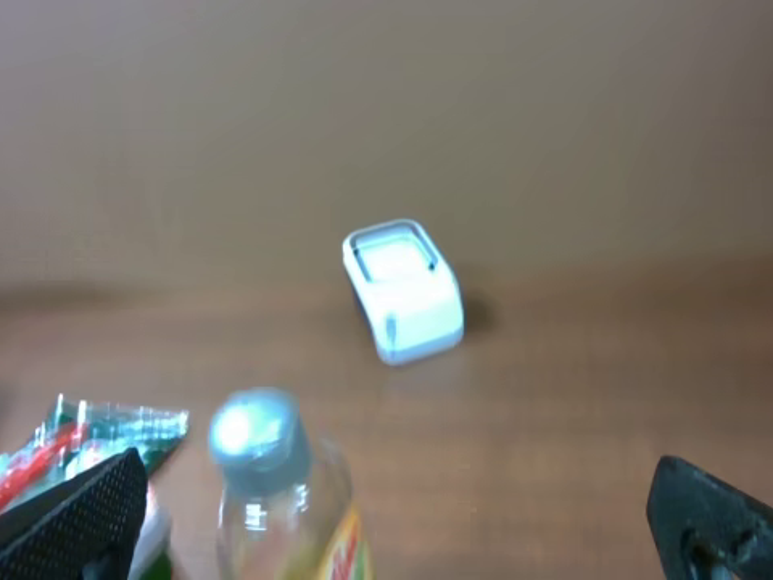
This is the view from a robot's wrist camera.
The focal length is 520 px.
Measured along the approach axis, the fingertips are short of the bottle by six centimetres.
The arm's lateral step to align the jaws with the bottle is four centimetres to the left.
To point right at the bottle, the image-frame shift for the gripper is down.
